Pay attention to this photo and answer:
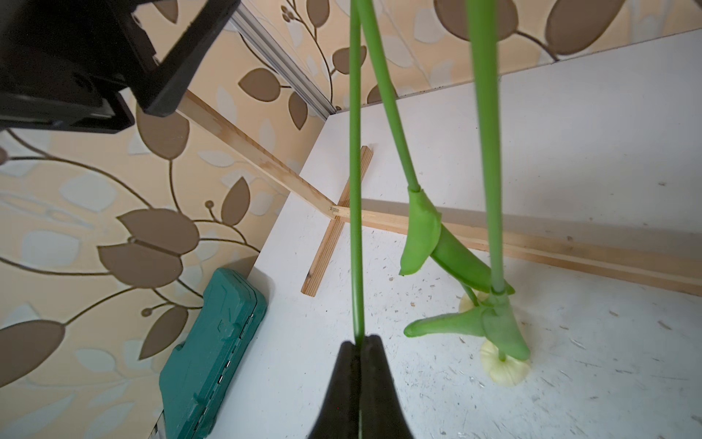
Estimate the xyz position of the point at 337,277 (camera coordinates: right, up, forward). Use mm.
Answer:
(-31, -94, 399)

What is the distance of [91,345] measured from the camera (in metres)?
0.454

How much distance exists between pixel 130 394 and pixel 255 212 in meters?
0.426

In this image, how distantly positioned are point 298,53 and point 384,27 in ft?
0.804

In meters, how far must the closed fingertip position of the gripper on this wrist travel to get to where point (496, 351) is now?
0.200

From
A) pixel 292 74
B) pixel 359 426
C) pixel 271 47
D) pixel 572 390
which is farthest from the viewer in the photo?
pixel 292 74

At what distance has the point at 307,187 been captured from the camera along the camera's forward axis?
1.235ft

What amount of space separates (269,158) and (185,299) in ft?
1.383

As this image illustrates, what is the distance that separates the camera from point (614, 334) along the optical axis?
19.0 cm

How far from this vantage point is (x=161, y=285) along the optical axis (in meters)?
0.512

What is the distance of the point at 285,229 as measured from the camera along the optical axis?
558 millimetres

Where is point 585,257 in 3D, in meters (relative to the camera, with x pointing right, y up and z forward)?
(0.180, -0.031, 0.193)

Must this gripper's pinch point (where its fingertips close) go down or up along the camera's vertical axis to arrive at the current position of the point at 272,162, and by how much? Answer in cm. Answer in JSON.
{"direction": "up", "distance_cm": 11.7}

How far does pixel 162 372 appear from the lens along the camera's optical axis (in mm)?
520

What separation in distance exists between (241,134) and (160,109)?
0.171m

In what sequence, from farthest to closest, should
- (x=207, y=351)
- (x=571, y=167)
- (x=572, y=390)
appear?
(x=207, y=351)
(x=571, y=167)
(x=572, y=390)

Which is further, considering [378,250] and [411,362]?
[378,250]

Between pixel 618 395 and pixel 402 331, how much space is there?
0.179m

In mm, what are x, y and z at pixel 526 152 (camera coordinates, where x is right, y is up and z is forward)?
(204, 70, 294)

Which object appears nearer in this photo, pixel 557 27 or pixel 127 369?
pixel 557 27

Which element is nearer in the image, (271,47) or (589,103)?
(589,103)

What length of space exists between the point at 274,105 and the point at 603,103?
605 millimetres

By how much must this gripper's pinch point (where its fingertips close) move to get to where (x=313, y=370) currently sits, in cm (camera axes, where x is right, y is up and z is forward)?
(-6.1, -15.6, 25.4)

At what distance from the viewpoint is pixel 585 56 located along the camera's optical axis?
0.302 metres

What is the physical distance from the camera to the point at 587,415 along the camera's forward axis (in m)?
0.181

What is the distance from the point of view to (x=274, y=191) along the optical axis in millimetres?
646

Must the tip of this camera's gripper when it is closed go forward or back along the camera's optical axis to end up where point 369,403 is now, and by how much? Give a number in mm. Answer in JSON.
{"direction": "back", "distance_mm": 28}
